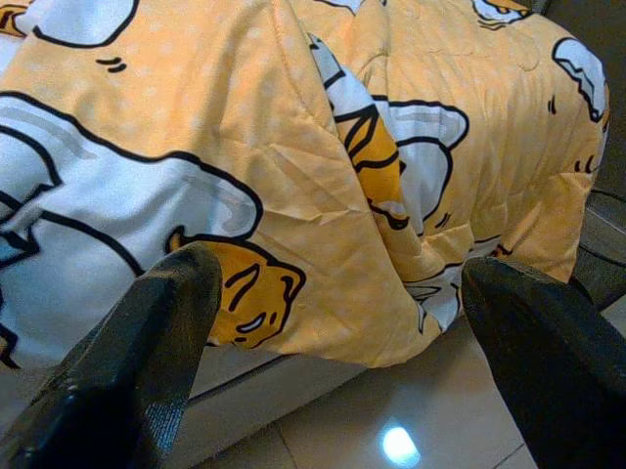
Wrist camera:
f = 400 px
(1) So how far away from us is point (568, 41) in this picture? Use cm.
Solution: 53.0 cm
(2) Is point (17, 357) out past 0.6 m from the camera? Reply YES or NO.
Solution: NO
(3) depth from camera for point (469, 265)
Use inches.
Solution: 3.9 in
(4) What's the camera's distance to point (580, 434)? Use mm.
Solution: 65 mm
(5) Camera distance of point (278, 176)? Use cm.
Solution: 32.4 cm
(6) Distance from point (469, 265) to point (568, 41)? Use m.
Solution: 0.592 m
